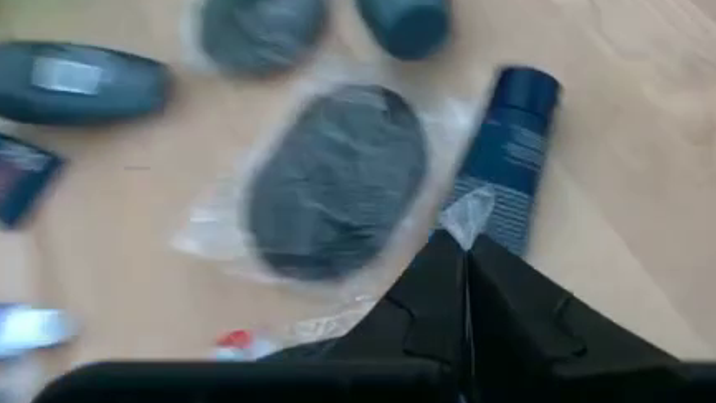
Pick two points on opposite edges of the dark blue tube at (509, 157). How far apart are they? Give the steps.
Real span ≈ 3.0 cm
Edge pixels: (469, 149), (543, 165)
Apparent span = √((543 − 469)² + (165 − 149)²) = 76 px
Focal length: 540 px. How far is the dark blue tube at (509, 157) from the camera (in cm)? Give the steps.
Distance = focal length × real span ÷ apparent span = 540 × 3.0 ÷ 76 = 21.3 cm
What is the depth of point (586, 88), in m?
0.240
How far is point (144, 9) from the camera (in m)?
0.333
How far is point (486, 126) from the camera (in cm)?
21.7
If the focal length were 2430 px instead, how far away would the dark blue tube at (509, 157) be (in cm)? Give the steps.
Distance = focal length × real span ÷ apparent span = 2430 × 3.0 ÷ 76 = 95.9 cm
